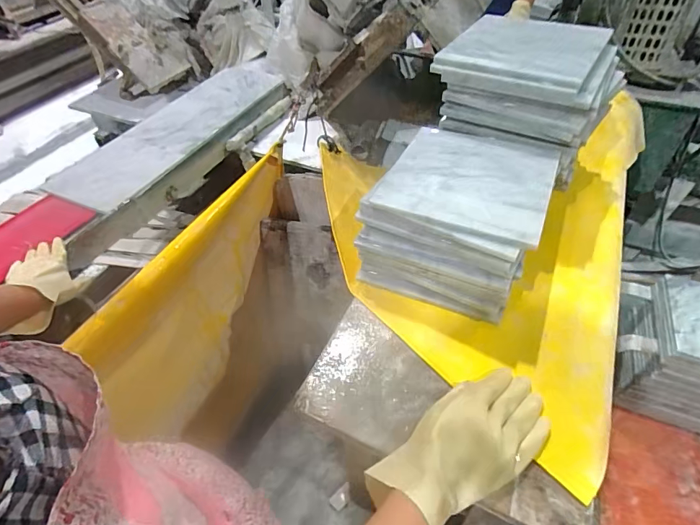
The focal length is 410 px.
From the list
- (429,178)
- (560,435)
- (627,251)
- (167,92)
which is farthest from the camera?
(627,251)

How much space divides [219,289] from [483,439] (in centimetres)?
68.2

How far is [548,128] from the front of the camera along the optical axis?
0.562 meters

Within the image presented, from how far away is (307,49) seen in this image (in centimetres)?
102.8

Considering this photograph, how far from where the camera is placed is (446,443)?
15.38 inches

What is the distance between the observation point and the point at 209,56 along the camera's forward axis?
115.6cm

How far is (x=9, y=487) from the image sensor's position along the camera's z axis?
0.614 ft

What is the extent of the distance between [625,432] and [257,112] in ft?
3.718

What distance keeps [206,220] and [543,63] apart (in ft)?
2.078

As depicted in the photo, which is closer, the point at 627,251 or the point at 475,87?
the point at 475,87

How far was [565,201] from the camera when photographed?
697mm

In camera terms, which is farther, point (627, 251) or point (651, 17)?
point (627, 251)

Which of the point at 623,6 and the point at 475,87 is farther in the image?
the point at 623,6

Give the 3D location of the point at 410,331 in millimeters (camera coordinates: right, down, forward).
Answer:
(78, 87, 534)

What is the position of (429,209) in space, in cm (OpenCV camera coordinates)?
(9.6, -6.5, 49.9)

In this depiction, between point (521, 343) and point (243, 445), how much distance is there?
974 millimetres

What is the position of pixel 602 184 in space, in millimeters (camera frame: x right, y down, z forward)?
(439, -137, 717)

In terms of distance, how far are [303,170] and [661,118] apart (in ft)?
2.857

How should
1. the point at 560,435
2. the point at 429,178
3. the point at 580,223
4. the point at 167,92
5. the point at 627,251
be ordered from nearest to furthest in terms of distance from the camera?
1. the point at 560,435
2. the point at 429,178
3. the point at 580,223
4. the point at 167,92
5. the point at 627,251

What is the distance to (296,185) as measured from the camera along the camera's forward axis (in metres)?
0.920

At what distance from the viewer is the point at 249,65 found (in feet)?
3.740

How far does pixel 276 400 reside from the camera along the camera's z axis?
1.218 meters

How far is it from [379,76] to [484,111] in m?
0.546
